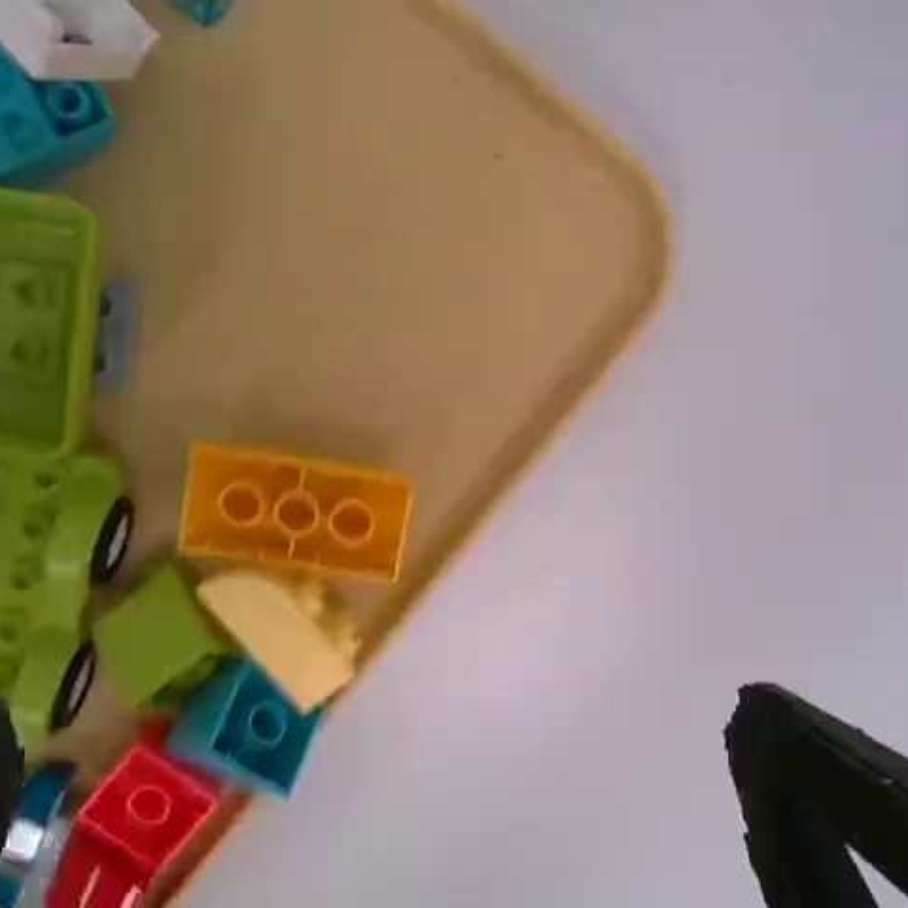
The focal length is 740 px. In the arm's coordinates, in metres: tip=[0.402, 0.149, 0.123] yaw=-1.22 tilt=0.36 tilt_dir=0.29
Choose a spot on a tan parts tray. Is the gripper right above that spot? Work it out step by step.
Tan parts tray: pixel (509, 112)
Going straight down, the gripper lands at: (366, 538)
Error right in the picture ≈ 0.045 m
Error up in the picture ≈ 0.127 m
Picture right, in the arm's axes = (cos(yaw), sin(yaw)) = (cos(-1.22), sin(-1.22)) = (0.344, -0.939)
Picture up, in the arm's axes = (-sin(yaw), cos(yaw)) = (0.939, 0.344)
Move = error right * picture right + error up * picture up = 0.045 * (0.344, -0.939) + 0.127 * (0.939, 0.344) = (0.135, 0.001) m
Target = tip + move = (0.402, 0.149) + (0.135, 0.001) = (0.537, 0.150) m
Length of the move = sqrt(0.135^2 + 0.001^2) = 0.135 m
Lined up (within 0.02 m)? 0.135 >= 0.02, so no
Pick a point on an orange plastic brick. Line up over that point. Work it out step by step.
Orange plastic brick: pixel (297, 513)
Going straight down, the gripper lands at: (366, 538)
Error right in the picture ≈ -0.020 m
Error up in the picture ≈ 0.008 m
Picture right, in the arm's axes = (cos(yaw), sin(yaw)) = (cos(-1.22), sin(-1.22)) = (0.344, -0.939)
Picture up, in the arm's axes = (-sin(yaw), cos(yaw)) = (0.939, 0.344)
Move = error right * picture right + error up * picture up = -0.020 * (0.344, -0.939) + 0.008 * (0.939, 0.344) = (0.001, 0.022) m
Target = tip + move = (0.402, 0.149) + (0.001, 0.022) = (0.403, 0.171) m
Length of the move = sqrt(0.001^2 + 0.022^2) = 0.022 m
Lined up before the move (within 0.02 m)? 0.022 >= 0.02, so no
